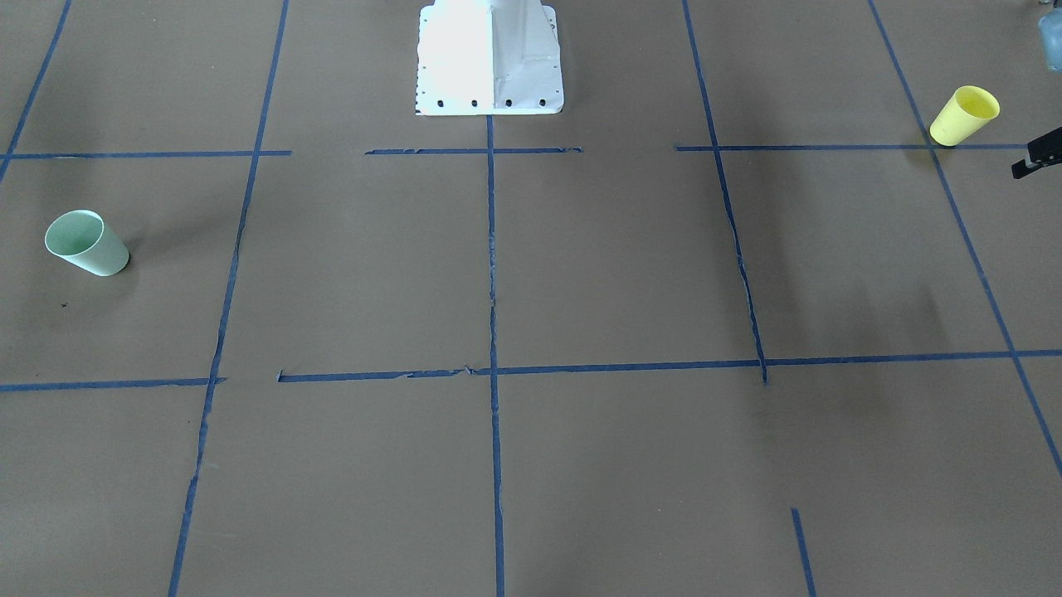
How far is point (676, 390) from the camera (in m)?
0.837
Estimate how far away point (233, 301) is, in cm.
85.8
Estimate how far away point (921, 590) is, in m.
0.737
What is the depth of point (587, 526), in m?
0.753
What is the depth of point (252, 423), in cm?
78.4
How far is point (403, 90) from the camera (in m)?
1.037
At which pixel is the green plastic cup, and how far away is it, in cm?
(82, 238), 84.8 cm
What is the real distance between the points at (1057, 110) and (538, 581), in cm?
128.5
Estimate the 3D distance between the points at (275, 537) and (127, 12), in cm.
101.6
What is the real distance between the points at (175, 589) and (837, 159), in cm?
118.9
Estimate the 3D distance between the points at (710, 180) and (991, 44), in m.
0.711
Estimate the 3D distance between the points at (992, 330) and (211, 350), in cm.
117.6
